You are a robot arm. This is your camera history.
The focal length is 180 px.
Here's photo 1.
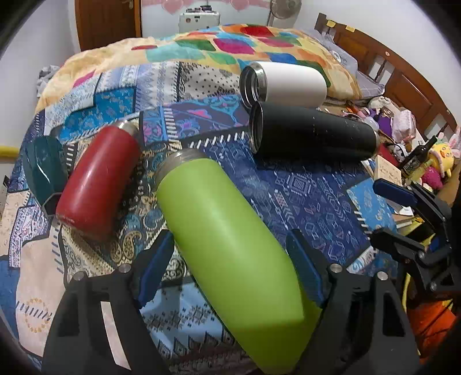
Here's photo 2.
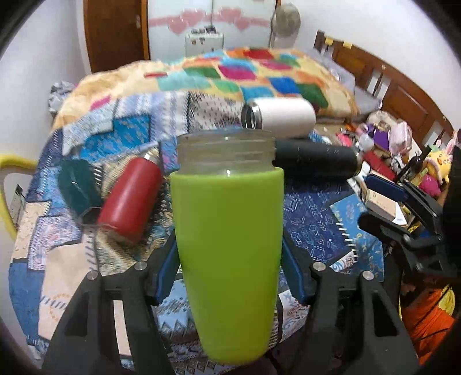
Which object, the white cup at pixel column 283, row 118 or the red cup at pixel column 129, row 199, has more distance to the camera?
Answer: The white cup
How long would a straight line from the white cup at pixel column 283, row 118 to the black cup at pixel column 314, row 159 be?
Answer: 9.7 cm
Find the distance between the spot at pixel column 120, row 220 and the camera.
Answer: 16.4 cm
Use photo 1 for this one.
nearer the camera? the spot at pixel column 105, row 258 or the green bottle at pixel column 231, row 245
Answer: The green bottle at pixel column 231, row 245
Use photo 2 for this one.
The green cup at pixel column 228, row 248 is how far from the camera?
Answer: 7.5 cm
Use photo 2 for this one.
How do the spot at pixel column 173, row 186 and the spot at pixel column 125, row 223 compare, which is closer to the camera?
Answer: The spot at pixel column 173, row 186
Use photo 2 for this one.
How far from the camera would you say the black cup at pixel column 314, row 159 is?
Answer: 24.1 cm
